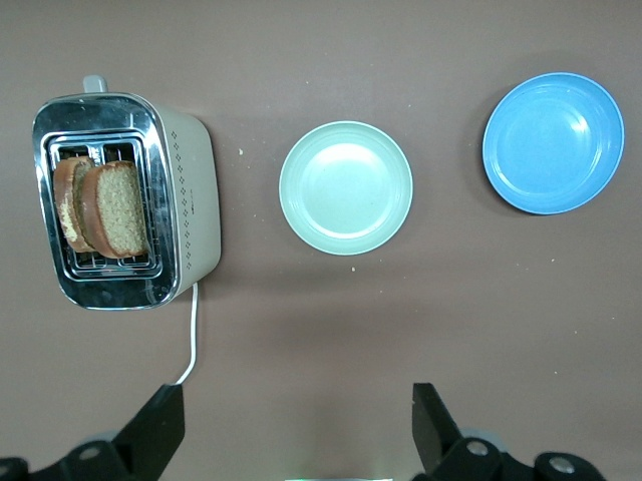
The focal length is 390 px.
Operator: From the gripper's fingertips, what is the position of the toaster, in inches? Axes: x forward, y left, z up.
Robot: (10.1, 9.0, 7.6)
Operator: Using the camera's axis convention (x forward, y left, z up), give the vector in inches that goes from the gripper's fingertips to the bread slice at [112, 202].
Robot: (9.8, 8.5, 4.2)
